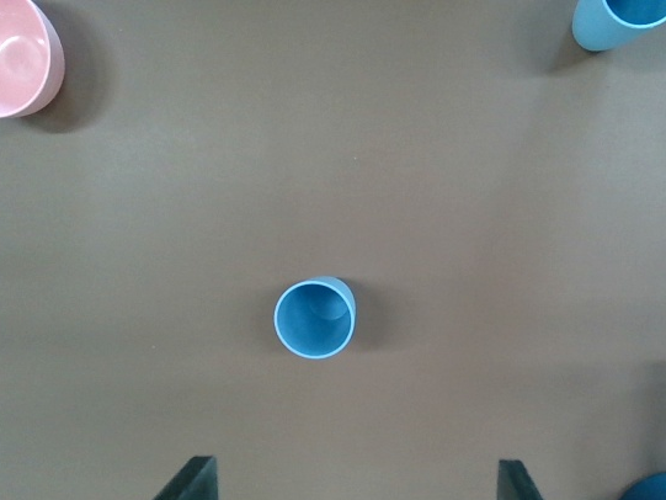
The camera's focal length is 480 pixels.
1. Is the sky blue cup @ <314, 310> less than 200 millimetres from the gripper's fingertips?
no
